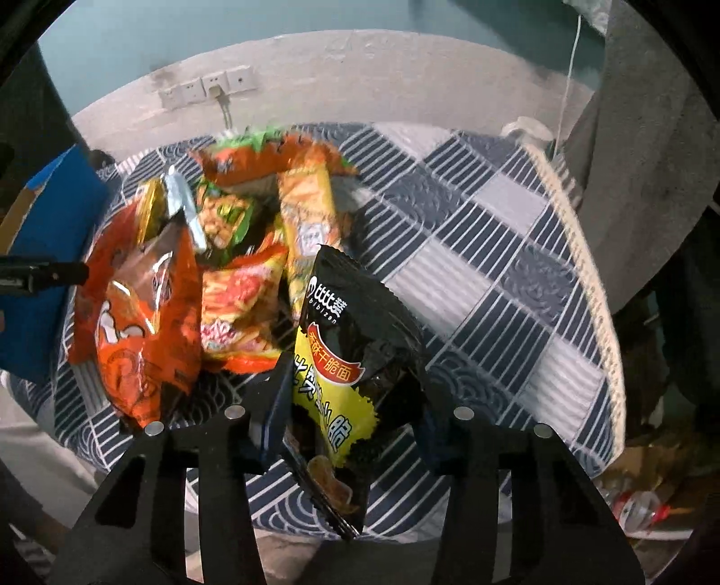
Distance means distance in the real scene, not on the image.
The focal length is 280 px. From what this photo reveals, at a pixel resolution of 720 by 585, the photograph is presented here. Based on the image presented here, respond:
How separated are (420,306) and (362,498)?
0.162 m

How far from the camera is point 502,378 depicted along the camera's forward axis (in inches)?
7.45

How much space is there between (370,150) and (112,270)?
0.966 feet

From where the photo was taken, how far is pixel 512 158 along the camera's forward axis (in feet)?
0.932

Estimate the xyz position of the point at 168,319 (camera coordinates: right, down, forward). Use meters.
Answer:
(-0.121, 0.019, 0.158)

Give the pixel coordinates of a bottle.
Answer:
[638, 513]

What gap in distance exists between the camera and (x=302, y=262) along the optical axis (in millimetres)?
183

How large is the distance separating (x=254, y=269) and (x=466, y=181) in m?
0.248

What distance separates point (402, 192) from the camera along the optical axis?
274mm

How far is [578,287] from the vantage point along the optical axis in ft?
0.675

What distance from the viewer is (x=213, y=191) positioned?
214 mm

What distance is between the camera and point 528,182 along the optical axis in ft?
0.876

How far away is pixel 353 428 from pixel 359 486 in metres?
0.028

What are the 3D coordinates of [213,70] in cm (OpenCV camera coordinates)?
(-39.4, -64.5, 54.5)

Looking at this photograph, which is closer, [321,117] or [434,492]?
[434,492]

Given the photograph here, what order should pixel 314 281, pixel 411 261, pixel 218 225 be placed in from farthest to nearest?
pixel 411 261
pixel 218 225
pixel 314 281

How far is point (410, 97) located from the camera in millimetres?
656

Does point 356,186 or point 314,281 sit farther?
point 356,186
